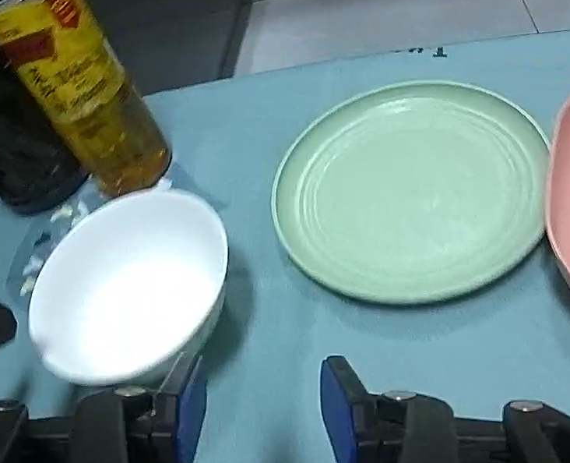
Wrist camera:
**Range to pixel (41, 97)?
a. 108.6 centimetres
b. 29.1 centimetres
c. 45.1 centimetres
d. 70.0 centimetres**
b

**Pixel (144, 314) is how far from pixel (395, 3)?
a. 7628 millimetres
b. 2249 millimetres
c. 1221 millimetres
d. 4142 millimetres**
c

